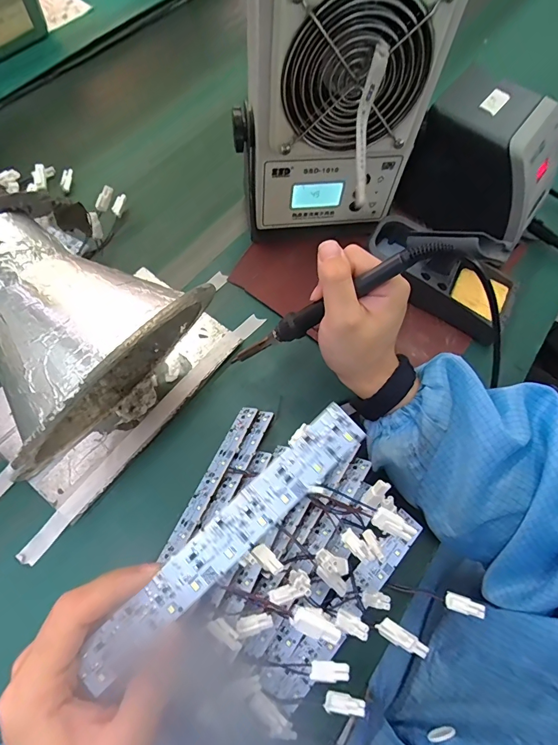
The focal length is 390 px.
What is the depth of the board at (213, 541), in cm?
21.0
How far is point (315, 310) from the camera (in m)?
0.30
